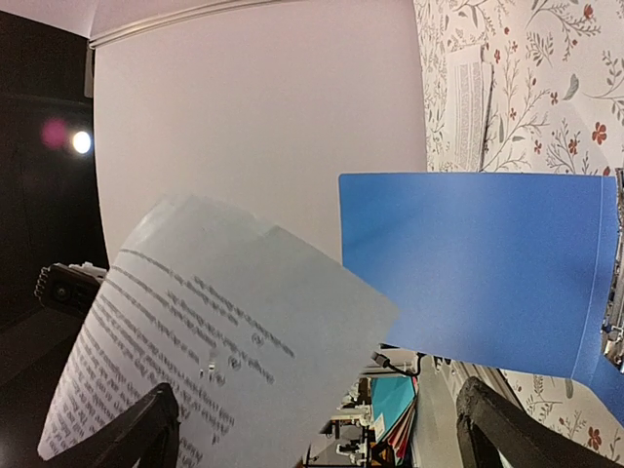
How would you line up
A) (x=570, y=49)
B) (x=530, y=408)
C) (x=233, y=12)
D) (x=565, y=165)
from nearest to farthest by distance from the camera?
(x=570, y=49), (x=565, y=165), (x=530, y=408), (x=233, y=12)

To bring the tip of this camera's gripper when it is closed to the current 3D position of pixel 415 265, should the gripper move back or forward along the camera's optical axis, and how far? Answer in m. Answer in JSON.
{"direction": "forward", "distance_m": 0.176}

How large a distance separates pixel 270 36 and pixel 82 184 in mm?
2450

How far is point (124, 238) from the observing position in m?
0.89

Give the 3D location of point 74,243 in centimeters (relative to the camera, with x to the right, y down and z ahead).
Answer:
(-199.4, 9.2, 228.6)

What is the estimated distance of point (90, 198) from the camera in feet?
8.01

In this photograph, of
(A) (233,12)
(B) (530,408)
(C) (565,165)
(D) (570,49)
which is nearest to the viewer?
(D) (570,49)

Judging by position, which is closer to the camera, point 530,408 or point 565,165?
point 565,165

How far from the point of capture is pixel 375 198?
284mm

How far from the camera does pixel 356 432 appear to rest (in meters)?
3.51

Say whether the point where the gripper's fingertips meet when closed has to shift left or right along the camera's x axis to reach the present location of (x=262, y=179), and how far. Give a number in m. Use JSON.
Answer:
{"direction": "left", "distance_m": 0.128}

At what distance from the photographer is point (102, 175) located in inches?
33.52

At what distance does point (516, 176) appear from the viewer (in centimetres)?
20.7

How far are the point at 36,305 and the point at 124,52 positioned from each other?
2.14 meters

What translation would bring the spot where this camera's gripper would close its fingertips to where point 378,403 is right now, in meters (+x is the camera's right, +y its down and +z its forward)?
(0.219, 0.524, 0.916)

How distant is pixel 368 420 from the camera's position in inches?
52.01

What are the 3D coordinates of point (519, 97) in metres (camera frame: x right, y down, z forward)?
(0.216, -0.142, 0.285)

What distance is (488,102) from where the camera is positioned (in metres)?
0.36

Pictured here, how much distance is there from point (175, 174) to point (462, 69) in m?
0.72

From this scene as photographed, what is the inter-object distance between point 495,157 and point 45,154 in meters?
2.78

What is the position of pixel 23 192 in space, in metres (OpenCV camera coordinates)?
(-2.086, -0.286, 1.752)

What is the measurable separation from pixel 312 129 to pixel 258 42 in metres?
0.27

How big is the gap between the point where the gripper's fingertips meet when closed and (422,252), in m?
0.20

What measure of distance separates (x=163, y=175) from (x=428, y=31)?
29.25 inches

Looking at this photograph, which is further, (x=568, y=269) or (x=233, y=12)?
(x=233, y=12)

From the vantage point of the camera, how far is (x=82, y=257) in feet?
7.76

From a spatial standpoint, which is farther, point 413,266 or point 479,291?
point 413,266
